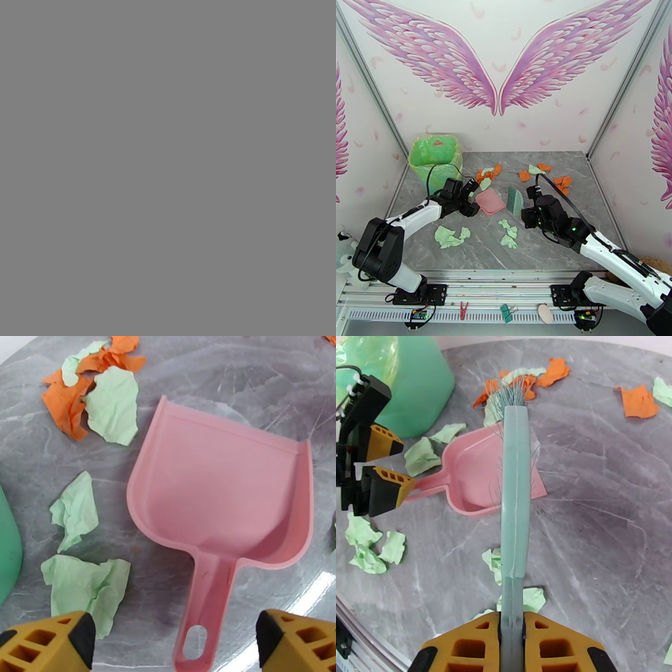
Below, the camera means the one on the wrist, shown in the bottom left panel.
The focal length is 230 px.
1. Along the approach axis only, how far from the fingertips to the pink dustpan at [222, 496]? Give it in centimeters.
10.8 cm
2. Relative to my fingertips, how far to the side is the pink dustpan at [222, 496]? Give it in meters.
0.034 m right
